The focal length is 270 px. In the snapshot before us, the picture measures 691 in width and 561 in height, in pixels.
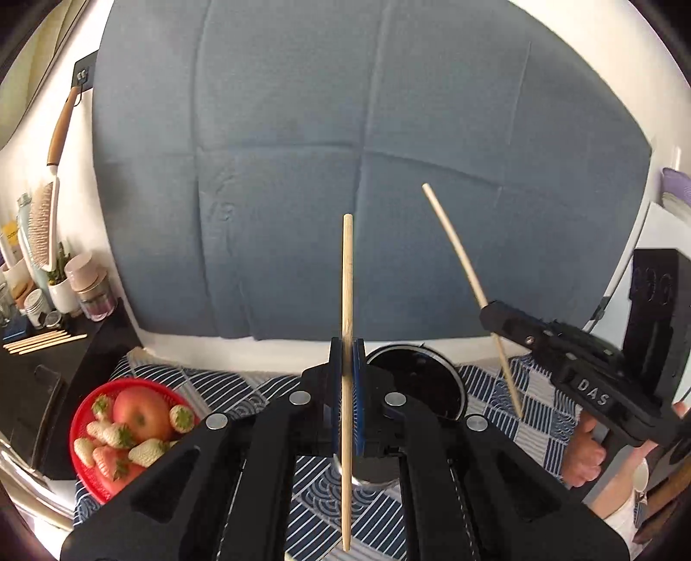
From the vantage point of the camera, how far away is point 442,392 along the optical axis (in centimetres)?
23.8

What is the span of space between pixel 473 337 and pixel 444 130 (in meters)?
0.404

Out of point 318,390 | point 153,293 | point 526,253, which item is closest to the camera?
point 318,390

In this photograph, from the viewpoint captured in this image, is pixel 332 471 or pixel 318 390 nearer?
pixel 318 390

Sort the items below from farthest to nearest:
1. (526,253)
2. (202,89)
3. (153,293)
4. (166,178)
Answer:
(526,253), (153,293), (166,178), (202,89)

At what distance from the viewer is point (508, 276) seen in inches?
16.13

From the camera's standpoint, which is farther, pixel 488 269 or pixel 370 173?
pixel 488 269

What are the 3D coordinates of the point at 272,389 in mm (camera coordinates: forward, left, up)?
(356, 105, -159)

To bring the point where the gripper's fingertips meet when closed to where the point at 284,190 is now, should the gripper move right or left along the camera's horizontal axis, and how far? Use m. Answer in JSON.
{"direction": "left", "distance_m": 0.070}

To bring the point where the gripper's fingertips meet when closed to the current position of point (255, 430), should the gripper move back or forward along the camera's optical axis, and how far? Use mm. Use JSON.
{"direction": "back", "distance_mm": 68}

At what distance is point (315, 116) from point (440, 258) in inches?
10.12

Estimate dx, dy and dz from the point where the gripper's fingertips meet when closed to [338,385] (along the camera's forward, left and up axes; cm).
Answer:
(-4.5, 0.2, -0.1)

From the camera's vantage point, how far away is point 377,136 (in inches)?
10.56

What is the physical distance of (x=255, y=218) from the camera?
30.8 centimetres

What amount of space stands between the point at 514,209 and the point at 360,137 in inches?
10.08

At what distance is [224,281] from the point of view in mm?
355

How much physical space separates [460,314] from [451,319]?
20 mm

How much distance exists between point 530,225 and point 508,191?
85 millimetres

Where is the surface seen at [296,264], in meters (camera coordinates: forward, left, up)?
(0.352, 0.063, 0.022)

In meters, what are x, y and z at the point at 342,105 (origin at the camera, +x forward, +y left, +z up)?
(0.245, 0.002, 0.192)

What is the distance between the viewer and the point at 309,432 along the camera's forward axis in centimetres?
7.0

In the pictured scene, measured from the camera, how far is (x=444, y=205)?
12.75 inches

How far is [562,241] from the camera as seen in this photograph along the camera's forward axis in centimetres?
38.1

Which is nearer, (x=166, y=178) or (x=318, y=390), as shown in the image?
(x=318, y=390)

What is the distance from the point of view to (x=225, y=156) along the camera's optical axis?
26.0cm

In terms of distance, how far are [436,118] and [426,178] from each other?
0.260 ft

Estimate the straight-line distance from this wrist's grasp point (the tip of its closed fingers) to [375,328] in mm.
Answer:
318
